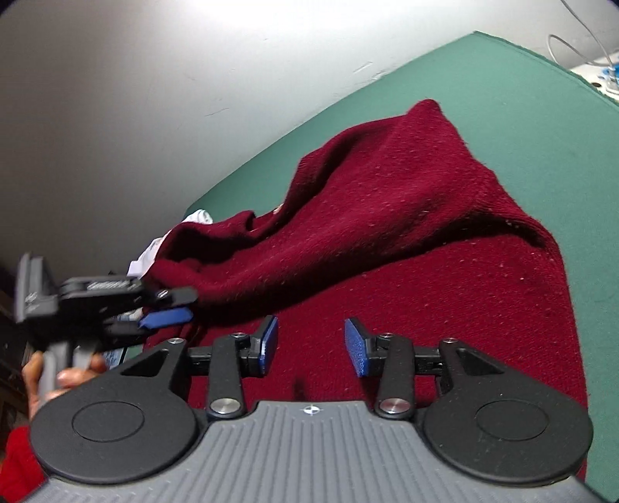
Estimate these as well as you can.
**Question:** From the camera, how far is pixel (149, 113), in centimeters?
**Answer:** approximately 52.8 centimeters

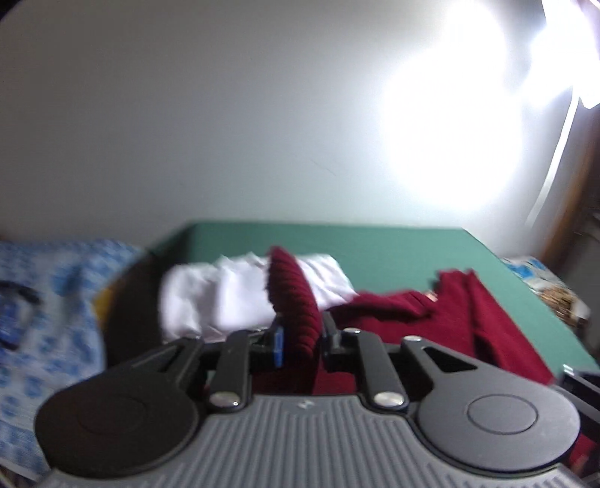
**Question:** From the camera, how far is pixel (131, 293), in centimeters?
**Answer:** approximately 38.3 centimeters

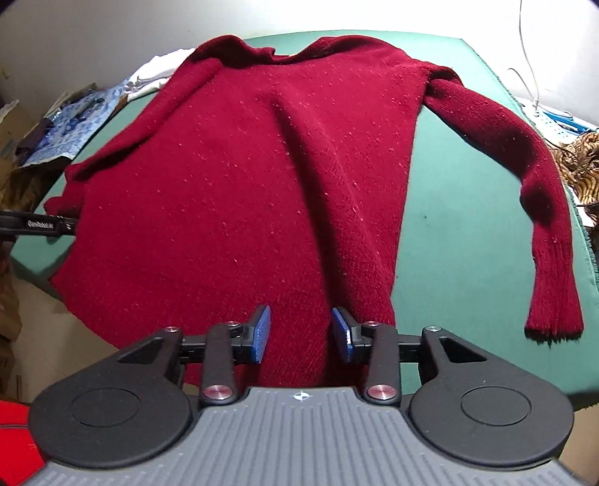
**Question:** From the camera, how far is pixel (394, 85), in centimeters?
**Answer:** approximately 31.1 centimeters

